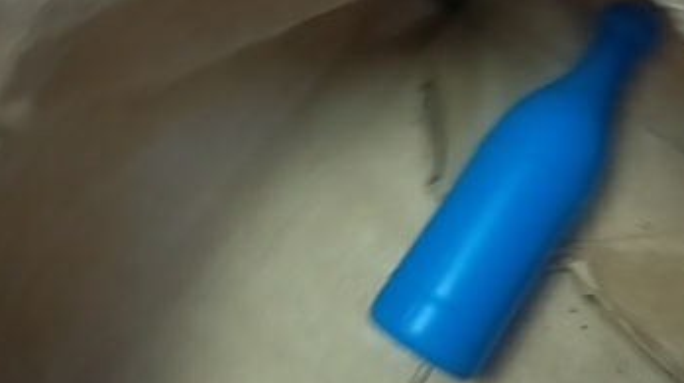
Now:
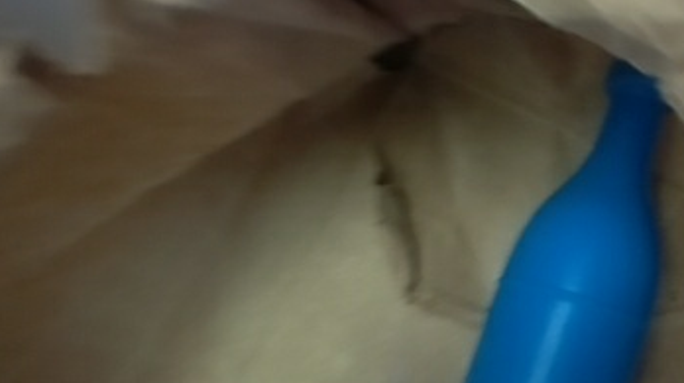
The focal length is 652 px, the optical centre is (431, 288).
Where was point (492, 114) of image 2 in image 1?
[523, 57]
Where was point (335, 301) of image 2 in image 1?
[369, 186]
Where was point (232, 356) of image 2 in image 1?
[277, 217]
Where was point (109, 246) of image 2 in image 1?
[200, 97]
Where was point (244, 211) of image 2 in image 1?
[309, 100]
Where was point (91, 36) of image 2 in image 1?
out of view
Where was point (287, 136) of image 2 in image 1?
[355, 47]
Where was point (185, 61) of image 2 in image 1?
out of view
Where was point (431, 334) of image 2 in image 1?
hidden
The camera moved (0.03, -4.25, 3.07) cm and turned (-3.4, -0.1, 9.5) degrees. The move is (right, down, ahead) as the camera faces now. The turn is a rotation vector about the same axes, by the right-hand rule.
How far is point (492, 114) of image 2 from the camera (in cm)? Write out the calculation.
Same point in image 1: (523, 57)
Lens distortion: small
Without the rotation = (523, 57) rotated by (3.4, 0.1, -9.5) degrees = (483, 0)
Shift in y = 0 − 114 = -114 px
Pixels from centre = 0 − 288 = -288 px
Depth = (focal length × move down − pixels from centre × move ahead) ÷ shift = (652 × (-4.25) − (-288) × 3.07) ÷ (-114) = (-2771 − (-884.16)) ÷ (-114) = -1886.84 ÷ (-114) = 16.6 cm
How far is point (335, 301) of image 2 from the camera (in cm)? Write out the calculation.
Same point in image 1: (369, 186)
Lens distortion: small
Without the rotation = (369, 186) rotated by (3.4, 0.1, -9.5) degrees = (350, 158)
Shift in y = 158 − 301 = -143 px
Pixels from centre = 158 − 288 = -130 px
Depth = (focal length × move down − pixels from centre × move ahead) ÷ shift = (652 × (-4.25) − (-130) × 3.07) ÷ (-143) = (-2771 − (-399.1)) ÷ (-143) = -2371.9 ÷ (-143) = 16.6 cm
